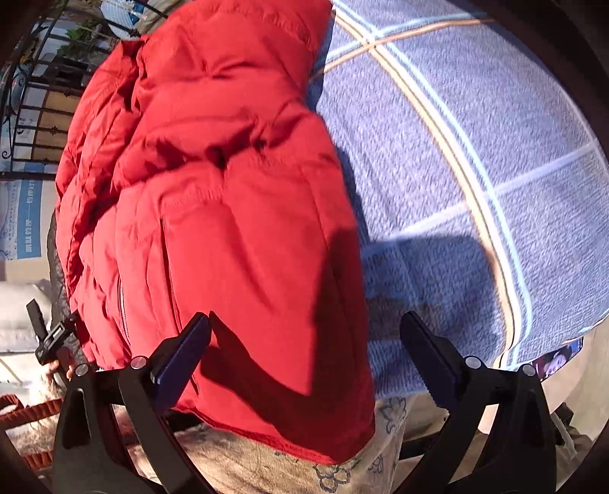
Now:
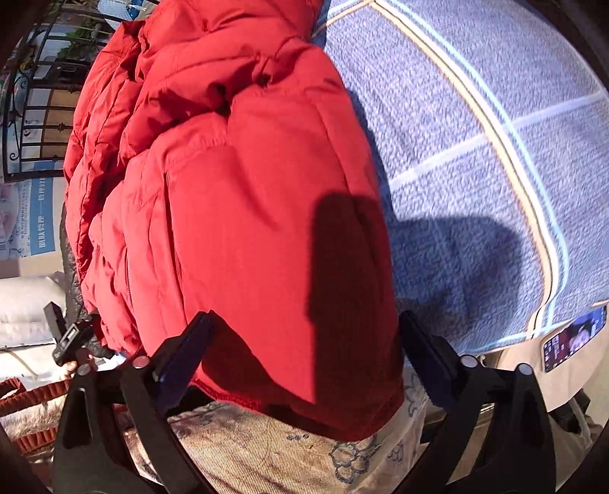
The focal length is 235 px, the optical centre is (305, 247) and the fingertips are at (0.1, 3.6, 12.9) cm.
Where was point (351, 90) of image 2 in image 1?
[342, 150]
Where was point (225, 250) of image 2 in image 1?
[223, 310]
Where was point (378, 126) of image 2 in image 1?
[365, 190]
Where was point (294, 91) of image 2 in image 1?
[289, 159]
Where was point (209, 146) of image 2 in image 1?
[206, 200]
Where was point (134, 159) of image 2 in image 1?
[127, 190]
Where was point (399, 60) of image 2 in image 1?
[392, 121]
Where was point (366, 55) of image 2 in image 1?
[361, 112]
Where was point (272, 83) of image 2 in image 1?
[269, 147]
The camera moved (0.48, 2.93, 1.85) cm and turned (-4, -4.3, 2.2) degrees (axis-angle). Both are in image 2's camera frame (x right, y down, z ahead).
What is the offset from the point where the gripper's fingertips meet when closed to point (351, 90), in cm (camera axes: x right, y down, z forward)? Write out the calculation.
In image 1: (342, 150)
Lens distortion: too large to triangulate
Depth ≈ 14.7 cm
Right of the camera ≈ 3.4 cm
Down from the camera ≈ -11.9 cm
From the fingertips = (right, down, depth) - fingertips = (3.4, -11.9, 14.7) - (0.1, 3.6, 12.9) = (3.3, -15.5, 1.8) cm
Would the fingertips close on that exact spot? no
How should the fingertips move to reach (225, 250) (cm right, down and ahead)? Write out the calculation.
In image 1: (223, 310)
Lens distortion: too large to triangulate
Depth ≈ 12.0 cm
Right of the camera ≈ -4.3 cm
Down from the camera ≈ 0.1 cm
From the fingertips = (right, down, depth) - fingertips = (-4.3, 0.1, 12.0) - (0.1, 3.6, 12.9) = (-4.4, -3.5, -0.9) cm
Would the fingertips close on that exact spot? no
